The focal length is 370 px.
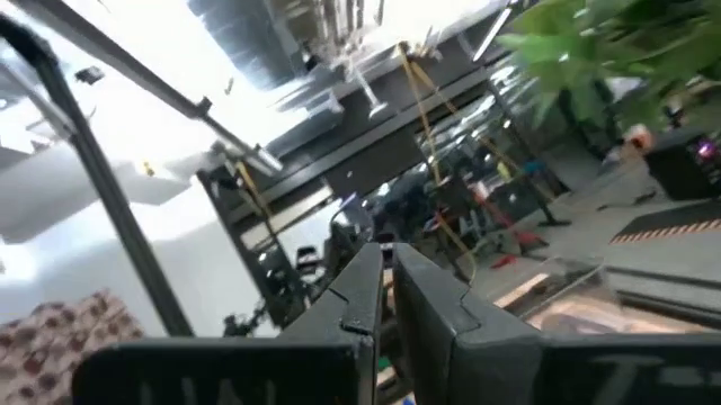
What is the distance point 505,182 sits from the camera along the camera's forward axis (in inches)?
185.39

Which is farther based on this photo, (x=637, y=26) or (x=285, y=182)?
(x=285, y=182)

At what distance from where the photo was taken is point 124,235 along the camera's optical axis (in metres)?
0.719

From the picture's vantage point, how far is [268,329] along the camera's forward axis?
1.929 metres

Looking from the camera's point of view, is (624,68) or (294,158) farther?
(294,158)

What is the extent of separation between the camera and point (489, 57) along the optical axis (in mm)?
5066

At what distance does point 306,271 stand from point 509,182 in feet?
14.732

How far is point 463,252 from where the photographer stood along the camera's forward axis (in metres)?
4.699

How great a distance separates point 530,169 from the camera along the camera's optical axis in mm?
4762

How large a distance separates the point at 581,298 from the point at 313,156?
471.7cm

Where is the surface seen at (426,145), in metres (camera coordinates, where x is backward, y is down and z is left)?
(-4.983, -0.765, -0.880)

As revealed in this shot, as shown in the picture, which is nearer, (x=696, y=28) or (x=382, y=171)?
(x=696, y=28)

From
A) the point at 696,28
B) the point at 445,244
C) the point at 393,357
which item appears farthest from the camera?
the point at 445,244

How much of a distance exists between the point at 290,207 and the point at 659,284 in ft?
12.992

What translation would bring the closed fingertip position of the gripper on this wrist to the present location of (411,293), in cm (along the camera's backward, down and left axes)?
(2.6, 0.2, -0.1)

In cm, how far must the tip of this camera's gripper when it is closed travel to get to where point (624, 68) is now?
17.3

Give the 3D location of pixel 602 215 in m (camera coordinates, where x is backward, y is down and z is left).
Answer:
(-3.725, 0.127, -2.438)

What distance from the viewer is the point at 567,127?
4.870 m

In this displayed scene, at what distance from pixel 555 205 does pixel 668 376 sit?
5406mm

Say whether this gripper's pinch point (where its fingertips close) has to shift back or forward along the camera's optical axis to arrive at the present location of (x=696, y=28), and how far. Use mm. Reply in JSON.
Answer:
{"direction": "forward", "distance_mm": 67}

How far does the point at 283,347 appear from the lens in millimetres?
37

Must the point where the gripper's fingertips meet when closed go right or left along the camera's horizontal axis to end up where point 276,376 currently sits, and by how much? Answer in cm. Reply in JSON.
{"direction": "left", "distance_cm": 1.9}

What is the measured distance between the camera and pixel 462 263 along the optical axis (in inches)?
183.68

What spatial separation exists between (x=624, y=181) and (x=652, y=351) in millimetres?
5277

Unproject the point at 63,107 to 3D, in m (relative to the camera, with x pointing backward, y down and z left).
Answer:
(-0.745, -0.193, 0.601)

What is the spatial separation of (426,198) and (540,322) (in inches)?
171.73

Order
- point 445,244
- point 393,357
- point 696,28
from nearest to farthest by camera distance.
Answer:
point 696,28
point 393,357
point 445,244
